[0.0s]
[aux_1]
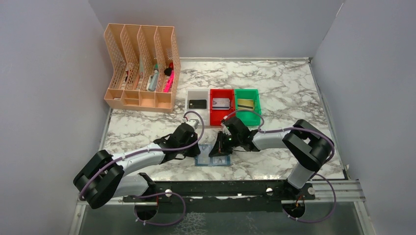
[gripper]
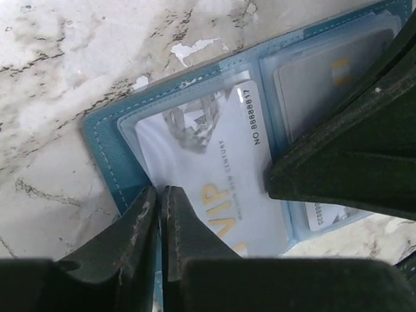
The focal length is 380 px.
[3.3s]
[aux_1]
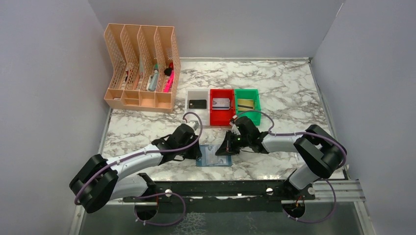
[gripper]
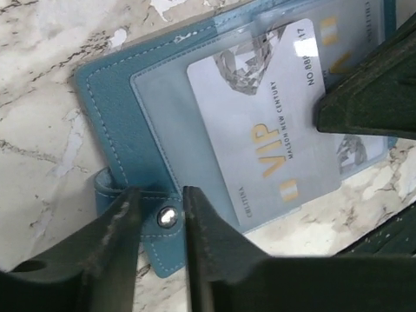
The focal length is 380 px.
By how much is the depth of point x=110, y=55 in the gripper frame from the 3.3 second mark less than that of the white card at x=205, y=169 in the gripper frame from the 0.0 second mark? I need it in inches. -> 0.8 in.
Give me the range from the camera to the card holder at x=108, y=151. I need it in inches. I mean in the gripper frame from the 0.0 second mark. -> 5.5 in.
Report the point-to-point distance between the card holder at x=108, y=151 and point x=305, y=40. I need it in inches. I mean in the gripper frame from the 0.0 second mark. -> 3.8 in.
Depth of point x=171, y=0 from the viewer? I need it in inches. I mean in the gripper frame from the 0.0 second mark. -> 5.4 in.
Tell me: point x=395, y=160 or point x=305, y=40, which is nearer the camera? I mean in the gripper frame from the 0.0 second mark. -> Point x=395, y=160.
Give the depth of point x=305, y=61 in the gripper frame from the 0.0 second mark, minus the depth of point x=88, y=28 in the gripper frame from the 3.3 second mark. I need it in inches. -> 1.3 in.
